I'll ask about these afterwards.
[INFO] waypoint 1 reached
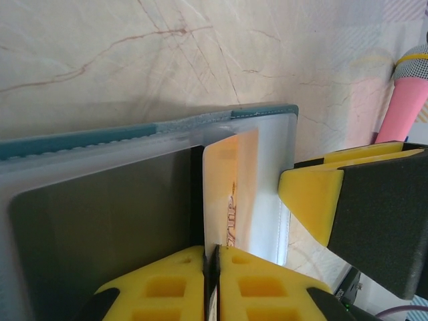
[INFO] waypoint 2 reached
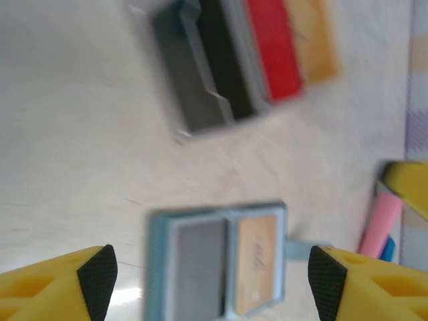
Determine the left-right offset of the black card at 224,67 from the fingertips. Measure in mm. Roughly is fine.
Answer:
8 mm to the right
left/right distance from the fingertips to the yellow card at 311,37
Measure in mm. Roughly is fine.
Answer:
76 mm to the right
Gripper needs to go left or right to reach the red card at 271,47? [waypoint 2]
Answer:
right
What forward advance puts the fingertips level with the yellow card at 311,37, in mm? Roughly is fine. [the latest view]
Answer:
roughly 150 mm
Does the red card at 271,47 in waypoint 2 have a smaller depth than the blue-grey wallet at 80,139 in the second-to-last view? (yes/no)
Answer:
no
